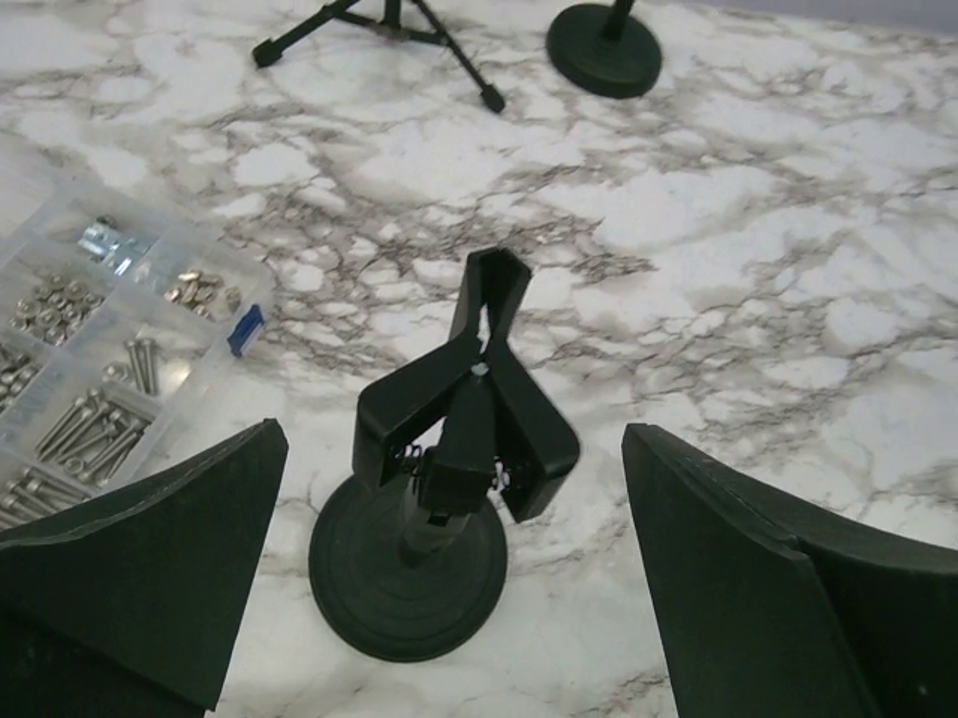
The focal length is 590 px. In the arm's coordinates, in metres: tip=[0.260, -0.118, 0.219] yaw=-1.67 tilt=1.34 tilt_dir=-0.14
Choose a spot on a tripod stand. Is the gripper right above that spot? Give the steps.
Tripod stand: pixel (267, 53)
Spot straight below the gripper: (457, 440)
Error right in the image ≈ -0.130 m
Error up in the image ≈ 0.367 m
Image right, in the arm's axes = (cos(yaw), sin(yaw)) = (cos(-1.67), sin(-1.67)) = (-0.099, -0.995)
Image up, in the arm's axes = (-sin(yaw), cos(yaw)) = (0.995, -0.099)
Move = error right * image right + error up * image up = -0.130 * (-0.099, -0.995) + 0.367 * (0.995, -0.099) = (0.378, 0.093) m
New position = tip + move = (0.260, -0.118) + (0.378, 0.093) = (0.638, -0.025) m
Length of the move = sqrt(0.378^2 + 0.093^2) = 0.389 m
Lined up (within 0.02 m)? 0.389 >= 0.02, so no
